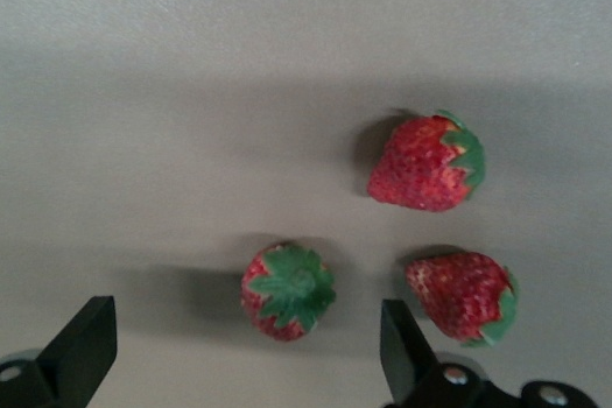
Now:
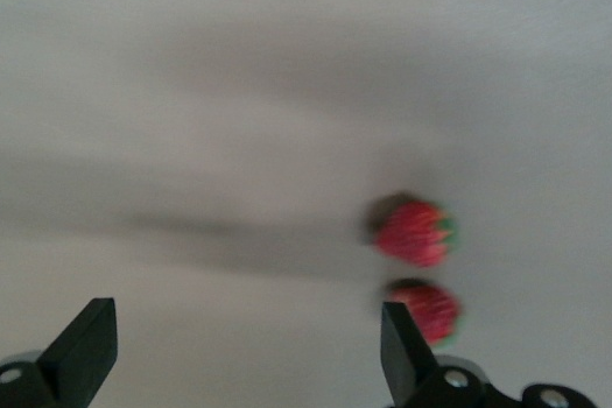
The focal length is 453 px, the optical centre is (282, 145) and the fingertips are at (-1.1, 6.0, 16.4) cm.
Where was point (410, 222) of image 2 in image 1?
[408, 139]
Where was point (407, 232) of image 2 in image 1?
[404, 152]
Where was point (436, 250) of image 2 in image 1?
[446, 176]
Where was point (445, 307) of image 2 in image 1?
[483, 278]
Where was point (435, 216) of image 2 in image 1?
[440, 128]
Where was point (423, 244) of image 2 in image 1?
[426, 166]
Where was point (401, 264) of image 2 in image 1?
[408, 217]
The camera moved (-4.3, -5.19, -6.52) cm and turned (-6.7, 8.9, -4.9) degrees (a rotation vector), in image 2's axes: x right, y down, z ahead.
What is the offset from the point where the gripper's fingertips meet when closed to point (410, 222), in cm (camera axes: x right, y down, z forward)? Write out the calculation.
Same point in image 1: (408, 139)
Lens distortion: small
Without the rotation = (408, 139) rotated by (6.7, -8.9, 4.9) degrees = (338, 94)
Shift in y = 94 − 222 = -128 px
Pixels from centre = 94 − 145 = -51 px
Depth = (focal length × move down − pixels from centre × move ahead) ÷ shift = (453 × (-5.19) − (-51) × (-6.52)) ÷ (-128) = (-2351.07 − 332.52) ÷ (-128) = -2683.59 ÷ (-128) = 21.0 cm
Right of the camera = (x − centre x) × depth ÷ focal length = (410 − 282) × 21.0 ÷ 453 = 5.9 cm
Down from the camera = (y − centre y) × depth ÷ focal length = (222 − 145) × 21.0 ÷ 453 = 3.6 cm
From the fingertips = (right, down, depth) − fingertips = (5.9, 3.6, 21.0) − (-1.1, 6.0, 16.4) = (7.0, -2.4, 4.6) cm
Would closing now pinch that exact spot? no
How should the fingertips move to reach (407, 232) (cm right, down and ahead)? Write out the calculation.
Same point in image 1: (404, 152)
Lens distortion: small
Without the rotation = (404, 152) rotated by (6.7, -8.9, 4.9) degrees = (333, 107)
Shift in y = 107 − 232 = -125 px
Pixels from centre = 107 − 145 = -38 px
Depth = (focal length × move down − pixels from centre × move ahead) ÷ shift = (453 × (-5.19) − (-38) × (-6.52)) ÷ (-125) = (-2351.07 − 247.76) ÷ (-125) = -2598.83 ÷ (-125) = 20.8 cm
Right of the camera = (x − centre x) × depth ÷ focal length = (407 − 282) × 20.8 ÷ 453 = 5.7 cm
Down from the camera = (y − centre y) × depth ÷ focal length = (232 − 145) × 20.8 ÷ 453 = 4.0 cm
From the fingertips = (right, down, depth) − fingertips = (5.7, 4.0, 20.8) − (-1.1, 6.0, 16.4) = (6.8, -2.0, 4.4) cm
Would closing now pinch that exact spot? no
